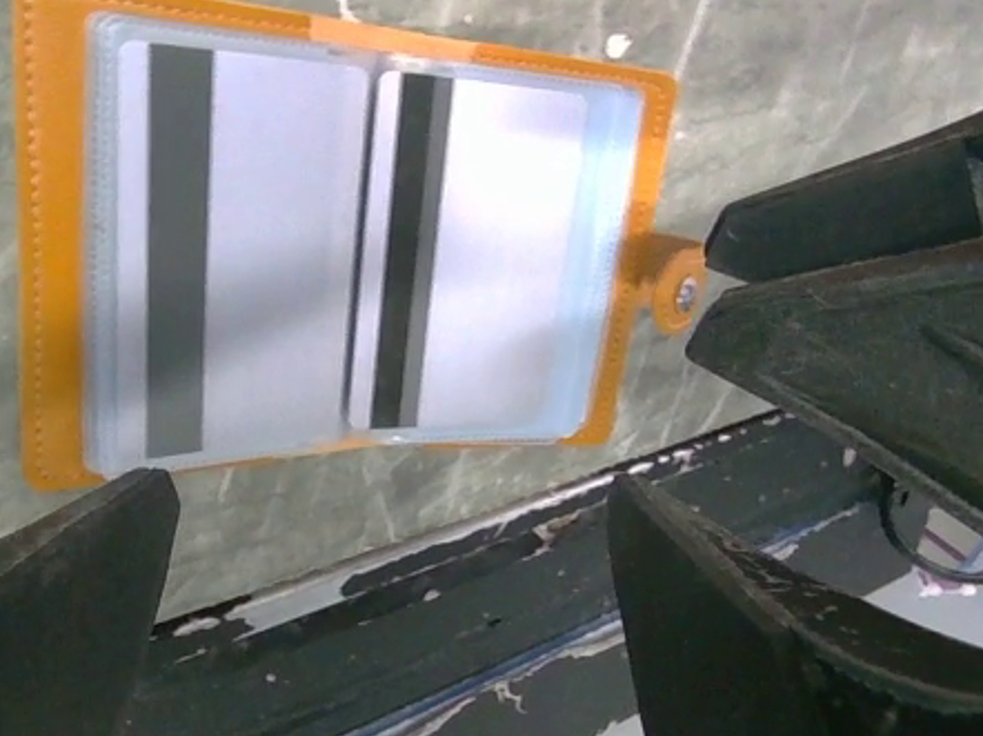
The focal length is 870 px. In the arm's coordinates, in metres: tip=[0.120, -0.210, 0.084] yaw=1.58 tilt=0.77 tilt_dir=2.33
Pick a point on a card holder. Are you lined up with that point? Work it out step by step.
Card holder: pixel (314, 232)
Going straight down, the gripper lands at: (266, 384)
Offset right in the image ≈ 0.013 m
Offset up in the image ≈ 0.034 m
Image right, in the arm's axes = (cos(yaw), sin(yaw)) = (cos(1.58), sin(1.58)) = (-0.009, 1.000)
Image up, in the arm's axes = (-sin(yaw), cos(yaw)) = (-1.000, -0.009)
Move = offset right * image right + offset up * image up = 0.013 * (-0.009, 1.000) + 0.034 * (-1.000, -0.009) = (-0.034, 0.013) m
Goal = tip + move = (0.120, -0.210) + (-0.034, 0.013) = (0.086, -0.197) m
Distance to move = sqrt((-0.034)^2 + 0.013^2) = 0.036 m
Lined up (within 0.02 m)? 0.036 >= 0.02, so no
